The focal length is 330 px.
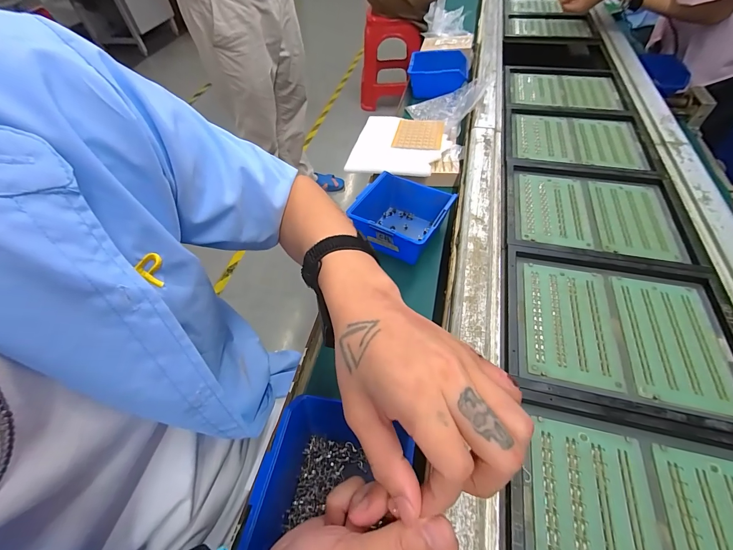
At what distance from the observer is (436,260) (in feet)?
1.680

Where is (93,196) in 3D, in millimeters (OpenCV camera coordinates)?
(-152, -44, 187)

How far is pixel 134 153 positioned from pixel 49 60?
0.052 m

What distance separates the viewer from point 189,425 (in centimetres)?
25.2

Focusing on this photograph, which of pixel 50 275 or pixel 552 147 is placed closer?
pixel 50 275

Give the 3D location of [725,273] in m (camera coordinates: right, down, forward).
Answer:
(0.398, -0.002, 0.370)

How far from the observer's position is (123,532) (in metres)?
0.266

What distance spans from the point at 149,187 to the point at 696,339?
50.1 cm

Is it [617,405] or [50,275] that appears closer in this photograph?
[50,275]

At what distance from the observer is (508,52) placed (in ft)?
2.769

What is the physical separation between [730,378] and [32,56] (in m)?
0.560

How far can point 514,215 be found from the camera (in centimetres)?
44.3

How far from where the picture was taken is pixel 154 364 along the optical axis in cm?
20.7

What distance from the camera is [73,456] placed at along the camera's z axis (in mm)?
200

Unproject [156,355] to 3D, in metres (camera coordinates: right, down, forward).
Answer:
(-0.130, 0.050, 0.206)

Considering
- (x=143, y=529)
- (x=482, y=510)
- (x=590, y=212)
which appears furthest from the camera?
(x=590, y=212)

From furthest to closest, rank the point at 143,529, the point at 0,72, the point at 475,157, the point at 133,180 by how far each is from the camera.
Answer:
the point at 475,157 → the point at 143,529 → the point at 133,180 → the point at 0,72

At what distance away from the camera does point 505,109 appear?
0.620 m

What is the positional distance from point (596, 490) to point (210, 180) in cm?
38.8

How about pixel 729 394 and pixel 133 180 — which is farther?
pixel 729 394

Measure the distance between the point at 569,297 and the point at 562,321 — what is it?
3.5 centimetres

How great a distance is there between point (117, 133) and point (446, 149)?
509 millimetres

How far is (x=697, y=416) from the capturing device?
0.929ft
